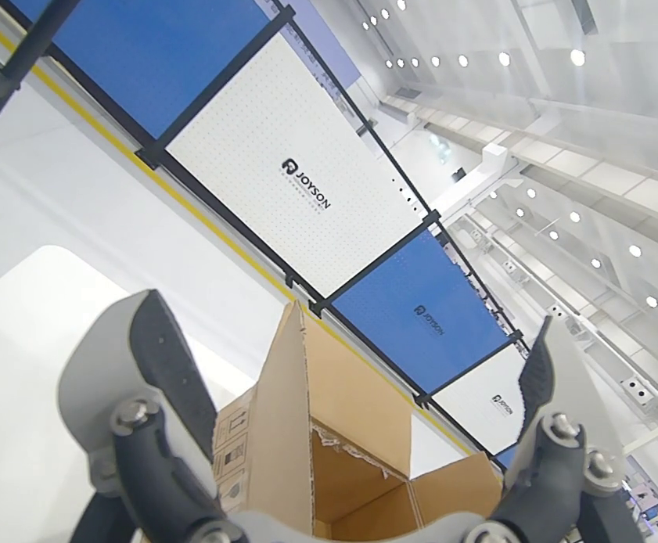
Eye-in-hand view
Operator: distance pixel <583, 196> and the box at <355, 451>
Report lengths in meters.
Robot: 9.63
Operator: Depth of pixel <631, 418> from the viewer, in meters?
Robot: 6.02
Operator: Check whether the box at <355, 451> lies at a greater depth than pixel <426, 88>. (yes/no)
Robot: No.
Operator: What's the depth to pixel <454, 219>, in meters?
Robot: 9.53
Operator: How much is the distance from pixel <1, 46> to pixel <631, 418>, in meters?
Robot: 8.96
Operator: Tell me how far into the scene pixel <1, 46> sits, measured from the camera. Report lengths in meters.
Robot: 1.87
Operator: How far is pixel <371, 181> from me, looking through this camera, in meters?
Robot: 2.52
